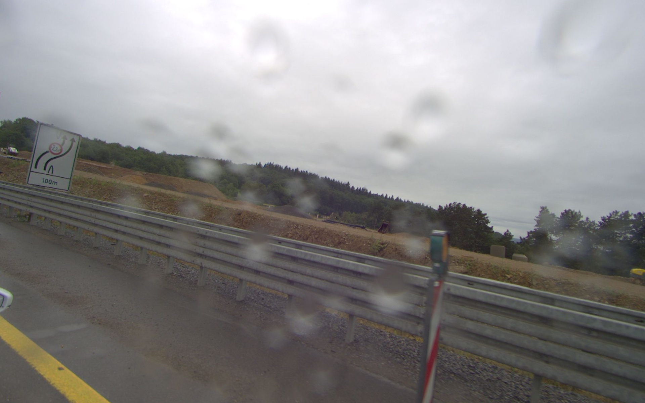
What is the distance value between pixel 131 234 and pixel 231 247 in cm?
301

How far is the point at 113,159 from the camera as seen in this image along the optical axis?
12.3 m

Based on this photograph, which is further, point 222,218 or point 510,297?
point 222,218

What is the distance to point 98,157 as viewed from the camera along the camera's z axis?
1201 cm

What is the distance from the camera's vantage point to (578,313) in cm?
862

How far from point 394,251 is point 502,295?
3736 millimetres

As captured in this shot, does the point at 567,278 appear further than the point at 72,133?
No

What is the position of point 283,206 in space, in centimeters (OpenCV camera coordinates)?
(-446, -42, 3628)

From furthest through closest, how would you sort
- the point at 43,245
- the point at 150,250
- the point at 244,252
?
the point at 43,245
the point at 150,250
the point at 244,252

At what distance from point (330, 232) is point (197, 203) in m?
9.25

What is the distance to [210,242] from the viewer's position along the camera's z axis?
560cm

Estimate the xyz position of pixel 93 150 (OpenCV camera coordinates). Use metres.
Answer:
(-8.30, -2.06, 11.91)

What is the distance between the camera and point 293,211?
1392 inches

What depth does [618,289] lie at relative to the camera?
9.88 metres

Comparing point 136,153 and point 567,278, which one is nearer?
point 567,278

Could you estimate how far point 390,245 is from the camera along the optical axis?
41.4 ft

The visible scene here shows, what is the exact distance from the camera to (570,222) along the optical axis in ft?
228

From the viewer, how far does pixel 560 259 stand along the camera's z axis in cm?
7452

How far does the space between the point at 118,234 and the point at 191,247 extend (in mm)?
2520

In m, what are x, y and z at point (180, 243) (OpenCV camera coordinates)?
(-2.59, 0.58, 5.99)

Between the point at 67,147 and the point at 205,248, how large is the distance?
9.38 m

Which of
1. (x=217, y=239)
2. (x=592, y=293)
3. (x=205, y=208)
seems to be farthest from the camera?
(x=205, y=208)

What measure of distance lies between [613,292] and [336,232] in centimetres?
901
